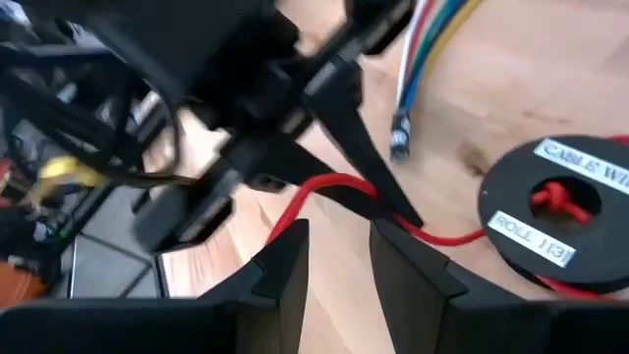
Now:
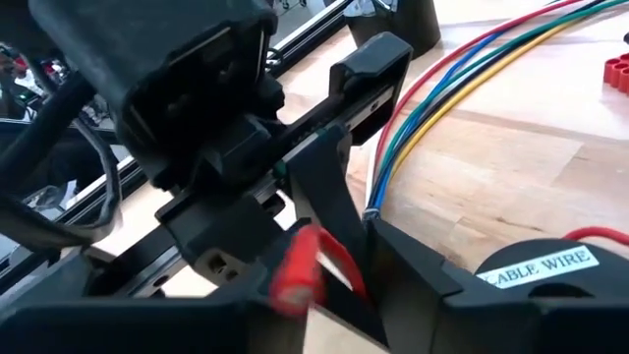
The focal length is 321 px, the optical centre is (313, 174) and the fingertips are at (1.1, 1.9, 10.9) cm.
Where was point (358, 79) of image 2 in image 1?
[368, 4]
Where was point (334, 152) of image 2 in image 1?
[346, 86]
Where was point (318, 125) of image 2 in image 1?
[336, 50]
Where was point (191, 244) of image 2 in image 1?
[245, 171]
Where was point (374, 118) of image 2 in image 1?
[393, 29]
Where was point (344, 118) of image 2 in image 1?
[360, 38]
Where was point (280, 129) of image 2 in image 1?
[301, 65]
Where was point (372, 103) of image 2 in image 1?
[388, 17]
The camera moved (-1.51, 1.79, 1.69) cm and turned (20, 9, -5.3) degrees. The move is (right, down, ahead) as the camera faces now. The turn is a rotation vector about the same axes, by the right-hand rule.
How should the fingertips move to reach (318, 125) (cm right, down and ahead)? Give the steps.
In image 1: (336, 50)
Lens distortion: small
Corrected for the turn = (336, 50) rotated by (-20, -9, 5.3) degrees = (291, 168)
Parallax in y = 168 - 125 = 43 px
Pixels from centre = 168 - 174 = -6 px
Depth = (focal length · move down - pixels from centre · move ahead) / parallax = (321 · 1.79 - (-6) · 1.69) / 43 = (574.59 - (-10.14)) / 43 = 584.73 / 43 = 13.6 cm
Right of the camera = (x - centre x) · depth / focal length = (318 - 313) · 13.6 / 321 = 0.2 cm
Down from the camera = (y - centre y) · depth / focal length = (125 - 174) · 13.6 / 321 = -2.1 cm
Offset = (right, down, depth) - fingertips = (0.2, -2.1, 13.6) - (1.1, 1.9, 10.9) = (-0.9, -4.0, 2.7) cm
Would closing now pinch that exact spot? no
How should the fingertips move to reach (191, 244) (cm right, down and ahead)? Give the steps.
In image 1: (245, 171)
Lens distortion: small
Corrected for the turn = (245, 171) rotated by (-20, -9, 5.3) degrees = (179, 281)
Parallax in y = 281 - 244 = 37 px
Pixels from centre = 281 - 174 = 107 px
Depth = (focal length · move down - pixels from centre · move ahead) / parallax = (321 · 1.79 - 107 · 1.69) / 37 = (574.59 - 180.83) / 37 = 393.76 / 37 = 10.6 cm
Right of the camera = (x - centre x) · depth / focal length = (191 - 313) · 10.6 / 321 = -4.0 cm
Down from the camera = (y - centre y) · depth / focal length = (244 - 174) · 10.6 / 321 = 2.3 cm
Offset = (right, down, depth) - fingertips = (-4.0, 2.3, 10.6) - (1.1, 1.9, 10.9) = (-5.1, 0.4, -0.3) cm
Would closing now pinch that exact spot? no
